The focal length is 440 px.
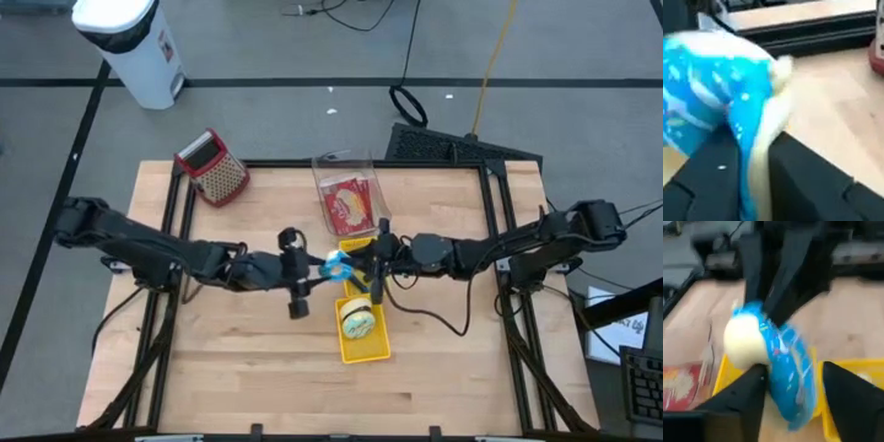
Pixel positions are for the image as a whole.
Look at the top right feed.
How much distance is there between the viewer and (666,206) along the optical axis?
66 millimetres

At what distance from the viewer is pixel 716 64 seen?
9.8cm

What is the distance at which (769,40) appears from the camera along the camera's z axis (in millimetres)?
621

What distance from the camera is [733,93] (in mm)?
96

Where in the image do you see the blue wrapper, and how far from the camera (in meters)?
(736, 133), 0.092 meters

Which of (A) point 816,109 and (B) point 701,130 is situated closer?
(B) point 701,130

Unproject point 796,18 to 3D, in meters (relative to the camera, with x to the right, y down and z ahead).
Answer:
(0.032, -0.143, 0.686)

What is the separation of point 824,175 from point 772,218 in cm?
1.8

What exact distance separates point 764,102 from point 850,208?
0.113 feet

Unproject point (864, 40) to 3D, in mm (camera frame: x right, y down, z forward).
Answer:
(120, -96, 618)

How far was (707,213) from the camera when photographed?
0.213 feet

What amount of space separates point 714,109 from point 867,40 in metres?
0.545

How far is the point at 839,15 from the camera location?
67.3cm

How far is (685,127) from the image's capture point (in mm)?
100

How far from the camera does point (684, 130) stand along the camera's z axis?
0.328 feet

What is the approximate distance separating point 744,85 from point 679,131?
19 millimetres

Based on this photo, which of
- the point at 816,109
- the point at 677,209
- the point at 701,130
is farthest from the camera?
the point at 816,109

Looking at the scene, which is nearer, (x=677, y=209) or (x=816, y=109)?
(x=677, y=209)
